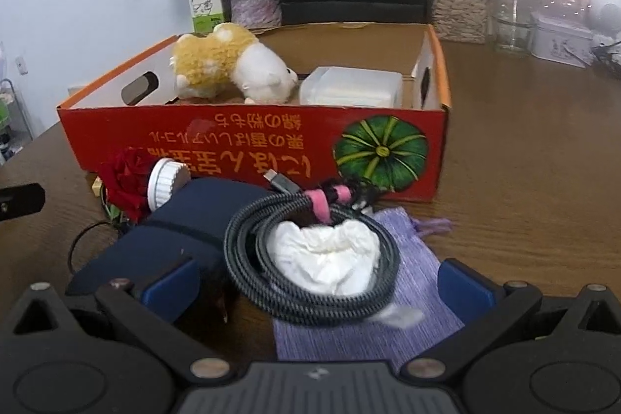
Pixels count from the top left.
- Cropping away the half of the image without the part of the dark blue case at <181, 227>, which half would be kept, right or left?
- Left.
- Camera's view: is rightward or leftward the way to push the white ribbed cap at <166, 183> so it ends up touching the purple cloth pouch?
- Rightward.
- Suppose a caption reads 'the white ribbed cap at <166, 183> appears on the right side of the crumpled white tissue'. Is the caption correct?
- No.
